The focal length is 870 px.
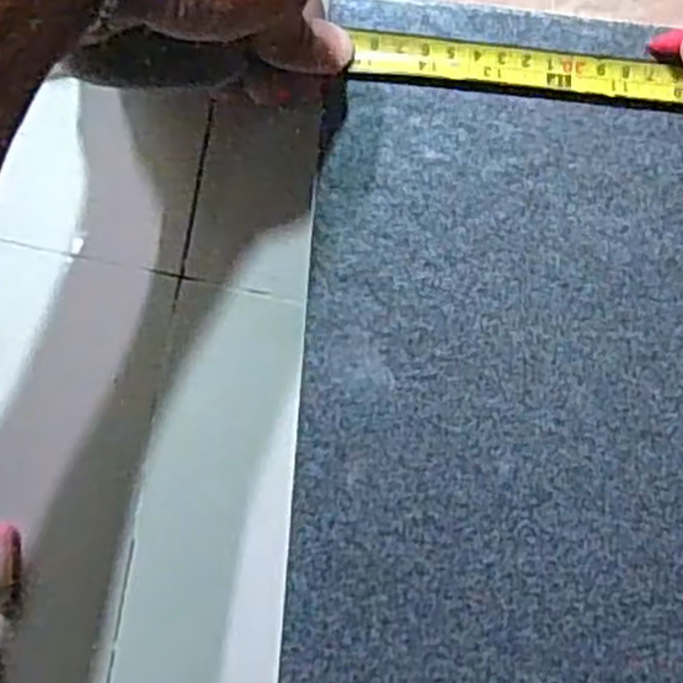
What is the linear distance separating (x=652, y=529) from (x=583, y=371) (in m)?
0.076

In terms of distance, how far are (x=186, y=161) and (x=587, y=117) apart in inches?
6.49

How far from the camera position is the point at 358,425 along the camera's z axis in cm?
36.8

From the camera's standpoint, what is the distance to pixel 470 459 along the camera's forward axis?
1.192ft

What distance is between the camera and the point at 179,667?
414mm

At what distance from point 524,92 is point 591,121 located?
29 millimetres

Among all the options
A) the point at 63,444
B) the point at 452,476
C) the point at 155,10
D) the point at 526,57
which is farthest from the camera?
the point at 63,444

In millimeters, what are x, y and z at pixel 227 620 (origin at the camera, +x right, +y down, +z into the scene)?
(-46, 120, 405)

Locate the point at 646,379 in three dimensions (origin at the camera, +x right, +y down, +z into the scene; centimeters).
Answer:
(12.8, 1.6, 34.8)

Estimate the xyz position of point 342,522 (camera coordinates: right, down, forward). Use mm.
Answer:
(3, 75, 376)

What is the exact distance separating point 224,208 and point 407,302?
0.086 m

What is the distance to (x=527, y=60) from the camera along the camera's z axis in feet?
1.082

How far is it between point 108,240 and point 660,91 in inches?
9.25

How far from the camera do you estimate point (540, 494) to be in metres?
0.362

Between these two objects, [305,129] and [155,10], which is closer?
[155,10]

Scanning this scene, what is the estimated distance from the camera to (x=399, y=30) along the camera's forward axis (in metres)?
0.337

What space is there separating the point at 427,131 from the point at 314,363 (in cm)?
10.5

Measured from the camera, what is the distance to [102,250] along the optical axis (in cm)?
38.4

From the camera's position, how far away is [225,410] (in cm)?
39.1

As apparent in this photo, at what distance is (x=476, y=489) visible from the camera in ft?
1.198

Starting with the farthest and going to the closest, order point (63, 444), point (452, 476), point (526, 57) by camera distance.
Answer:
point (63, 444) → point (452, 476) → point (526, 57)

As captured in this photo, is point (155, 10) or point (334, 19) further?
point (334, 19)

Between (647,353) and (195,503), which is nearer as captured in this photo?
(647,353)
